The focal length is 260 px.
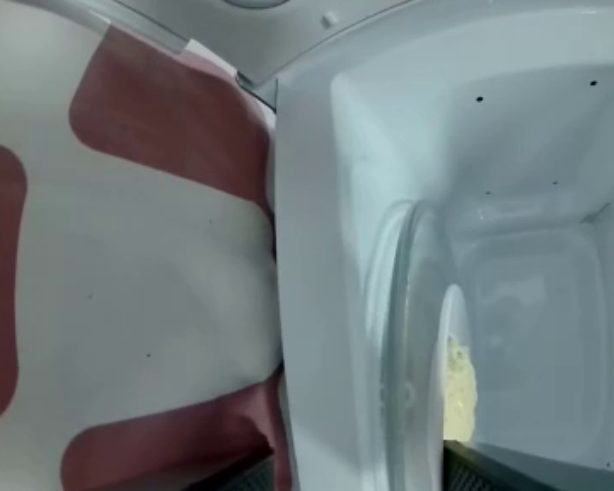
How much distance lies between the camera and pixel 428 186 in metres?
0.179

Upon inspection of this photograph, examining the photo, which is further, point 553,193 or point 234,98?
point 553,193

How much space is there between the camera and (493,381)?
21.9 centimetres

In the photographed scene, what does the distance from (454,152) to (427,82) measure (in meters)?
0.075

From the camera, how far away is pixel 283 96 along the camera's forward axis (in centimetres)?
11.2

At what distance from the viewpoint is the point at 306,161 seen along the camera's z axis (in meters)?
0.097

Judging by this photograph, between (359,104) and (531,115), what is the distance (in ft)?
0.366

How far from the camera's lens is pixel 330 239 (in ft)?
0.276

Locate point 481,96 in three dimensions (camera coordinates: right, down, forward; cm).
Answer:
(8.7, -8.6, 11.8)

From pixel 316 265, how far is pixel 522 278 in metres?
0.279

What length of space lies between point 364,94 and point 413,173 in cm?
6.9

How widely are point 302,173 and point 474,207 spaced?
211mm

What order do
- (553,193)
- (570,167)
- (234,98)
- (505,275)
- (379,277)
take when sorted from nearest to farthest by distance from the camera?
(379,277), (234,98), (570,167), (553,193), (505,275)

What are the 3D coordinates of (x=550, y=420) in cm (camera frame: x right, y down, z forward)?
(26.7, 17.7, 16.2)

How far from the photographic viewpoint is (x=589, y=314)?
17.2 cm

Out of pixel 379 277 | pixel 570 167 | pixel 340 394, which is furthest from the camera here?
pixel 570 167

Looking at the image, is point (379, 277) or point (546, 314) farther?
point (546, 314)

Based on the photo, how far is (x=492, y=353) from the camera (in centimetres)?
23.0

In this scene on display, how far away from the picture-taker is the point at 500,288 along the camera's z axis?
0.799ft

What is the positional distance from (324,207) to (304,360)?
2.02 inches

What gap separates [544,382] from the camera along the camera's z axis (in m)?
0.182

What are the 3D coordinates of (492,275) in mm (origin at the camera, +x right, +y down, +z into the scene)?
(212, 24, 253)

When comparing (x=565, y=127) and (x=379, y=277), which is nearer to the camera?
(x=379, y=277)
